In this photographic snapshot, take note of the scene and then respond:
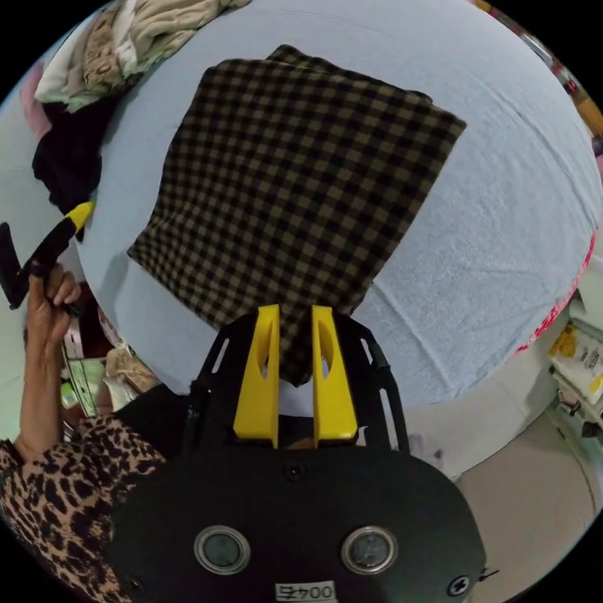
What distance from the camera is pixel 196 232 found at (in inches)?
7.98

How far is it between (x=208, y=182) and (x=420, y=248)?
0.724 feet

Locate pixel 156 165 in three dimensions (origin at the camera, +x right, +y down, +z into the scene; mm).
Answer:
(-229, -223, 233)

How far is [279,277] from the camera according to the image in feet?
0.61

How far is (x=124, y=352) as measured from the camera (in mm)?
886

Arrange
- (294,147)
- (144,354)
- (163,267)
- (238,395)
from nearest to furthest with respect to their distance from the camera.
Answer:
(238,395), (294,147), (163,267), (144,354)

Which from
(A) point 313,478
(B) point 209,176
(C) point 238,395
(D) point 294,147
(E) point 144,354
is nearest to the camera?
(A) point 313,478

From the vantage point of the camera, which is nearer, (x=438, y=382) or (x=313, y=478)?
(x=313, y=478)

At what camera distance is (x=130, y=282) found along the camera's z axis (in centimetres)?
30.1

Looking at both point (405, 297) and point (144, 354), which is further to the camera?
point (144, 354)

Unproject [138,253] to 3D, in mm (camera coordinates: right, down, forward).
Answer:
(-235, -73, 233)

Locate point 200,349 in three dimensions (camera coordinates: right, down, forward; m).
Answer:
(-0.152, 0.069, 0.274)

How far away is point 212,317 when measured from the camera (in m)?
0.22

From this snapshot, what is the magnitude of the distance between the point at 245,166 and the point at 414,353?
0.811 feet

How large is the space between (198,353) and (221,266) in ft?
0.51

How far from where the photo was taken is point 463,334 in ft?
0.55

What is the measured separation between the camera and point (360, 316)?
0.20 m

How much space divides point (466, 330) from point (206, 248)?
0.953 ft

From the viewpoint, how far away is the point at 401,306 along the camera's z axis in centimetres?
18.5

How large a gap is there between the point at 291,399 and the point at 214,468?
0.22 meters

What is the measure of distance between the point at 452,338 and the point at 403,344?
0.177ft

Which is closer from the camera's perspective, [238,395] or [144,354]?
[238,395]

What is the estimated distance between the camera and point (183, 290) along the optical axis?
0.743ft
